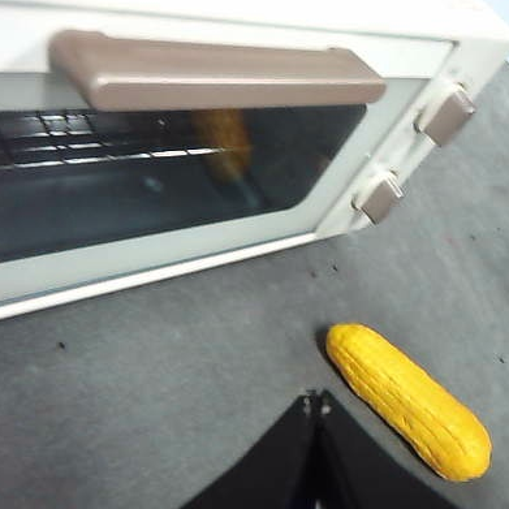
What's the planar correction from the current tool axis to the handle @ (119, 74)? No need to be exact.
left by 6 centimetres, up by 7 centimetres
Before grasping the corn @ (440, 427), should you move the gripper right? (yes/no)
yes
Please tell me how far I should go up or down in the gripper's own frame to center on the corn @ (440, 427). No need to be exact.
down by 14 centimetres
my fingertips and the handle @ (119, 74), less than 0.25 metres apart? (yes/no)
yes
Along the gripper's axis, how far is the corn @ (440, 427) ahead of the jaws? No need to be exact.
21 centimetres
